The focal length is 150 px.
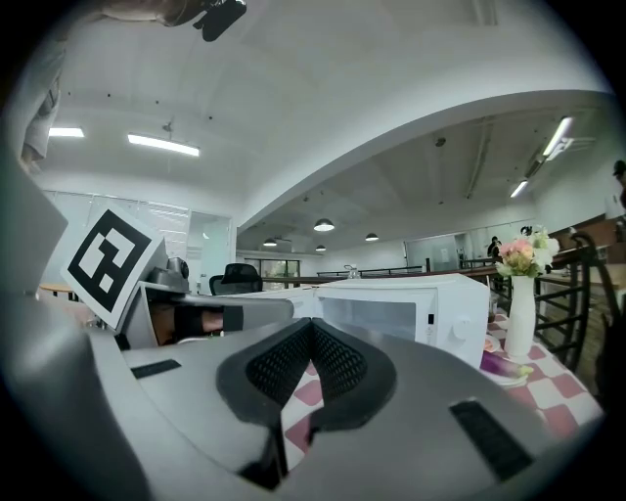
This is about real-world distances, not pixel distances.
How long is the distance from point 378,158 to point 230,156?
3084mm

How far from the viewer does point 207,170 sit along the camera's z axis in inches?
106.07

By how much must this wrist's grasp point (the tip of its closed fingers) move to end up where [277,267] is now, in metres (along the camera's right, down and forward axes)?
(-1.338, 0.624, 5.145)

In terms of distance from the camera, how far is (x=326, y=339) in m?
0.086

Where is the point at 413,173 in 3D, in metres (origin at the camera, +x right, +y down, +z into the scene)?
(2.208, -1.683, 2.720)

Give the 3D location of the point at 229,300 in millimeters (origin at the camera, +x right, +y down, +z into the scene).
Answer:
(-57, 35, 89)

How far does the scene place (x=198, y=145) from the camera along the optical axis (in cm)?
213.6

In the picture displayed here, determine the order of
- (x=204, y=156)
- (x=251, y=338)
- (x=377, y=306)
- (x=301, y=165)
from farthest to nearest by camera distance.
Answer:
(x=204, y=156), (x=301, y=165), (x=377, y=306), (x=251, y=338)

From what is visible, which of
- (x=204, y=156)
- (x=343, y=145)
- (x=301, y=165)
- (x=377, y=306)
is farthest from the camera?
(x=204, y=156)

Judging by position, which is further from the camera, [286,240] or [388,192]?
[286,240]

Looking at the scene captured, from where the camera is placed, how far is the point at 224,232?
10.184 ft

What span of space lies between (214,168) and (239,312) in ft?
12.955

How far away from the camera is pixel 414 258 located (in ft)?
14.519

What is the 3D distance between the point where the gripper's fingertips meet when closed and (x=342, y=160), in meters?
1.616

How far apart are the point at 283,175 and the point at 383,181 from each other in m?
2.438

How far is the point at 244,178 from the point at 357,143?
305.2cm

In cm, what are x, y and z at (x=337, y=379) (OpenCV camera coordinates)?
(1.4, 7.8, 7.1)

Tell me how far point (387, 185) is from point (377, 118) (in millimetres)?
2565

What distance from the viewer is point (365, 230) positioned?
5.305 m

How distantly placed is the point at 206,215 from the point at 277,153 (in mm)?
2033

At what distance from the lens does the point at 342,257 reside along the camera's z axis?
18.340 ft

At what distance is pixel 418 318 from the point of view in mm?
261

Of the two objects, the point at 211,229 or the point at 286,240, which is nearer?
the point at 211,229

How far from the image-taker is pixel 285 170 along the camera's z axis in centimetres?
201.5

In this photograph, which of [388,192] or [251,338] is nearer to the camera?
[251,338]

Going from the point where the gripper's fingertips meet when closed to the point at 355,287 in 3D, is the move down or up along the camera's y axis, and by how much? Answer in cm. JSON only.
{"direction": "down", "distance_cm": 4.6}

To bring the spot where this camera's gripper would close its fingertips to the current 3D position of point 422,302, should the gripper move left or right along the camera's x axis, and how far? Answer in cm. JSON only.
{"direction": "right", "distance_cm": 23.4}
